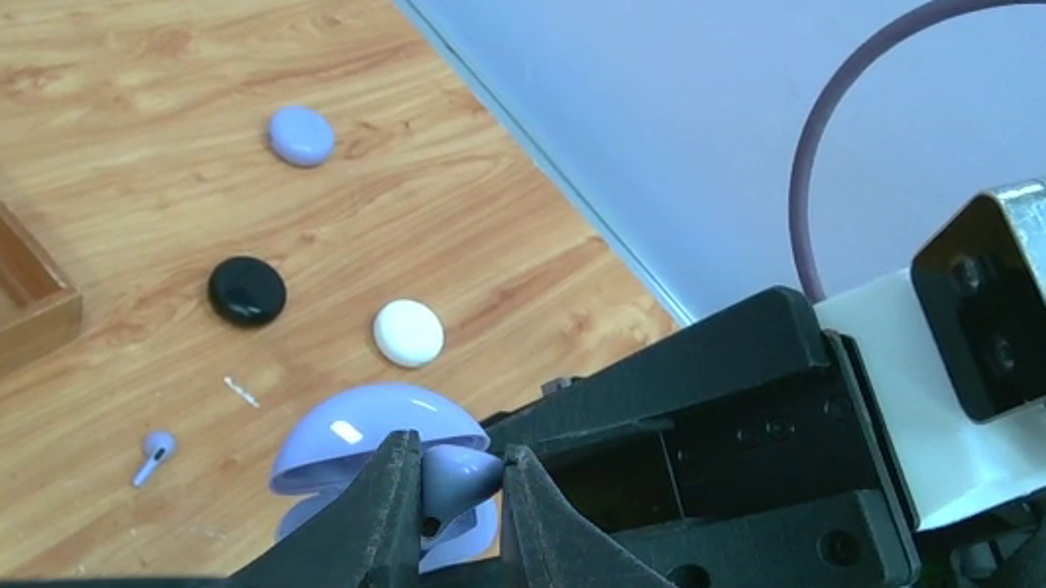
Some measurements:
The white puck at (406, 327) is approximately 0.048 m in width.
The estimated depth of the lilac charging case at (327, 447) from the camera is 0.153 m.
The white puck at (406, 327) and the lilac charging case at (327, 447) sit about 0.373 m from each other.
Comparing how far the lilac earbud at (162, 445) and the white puck at (406, 327) are from the camera, the nearer is the lilac earbud.
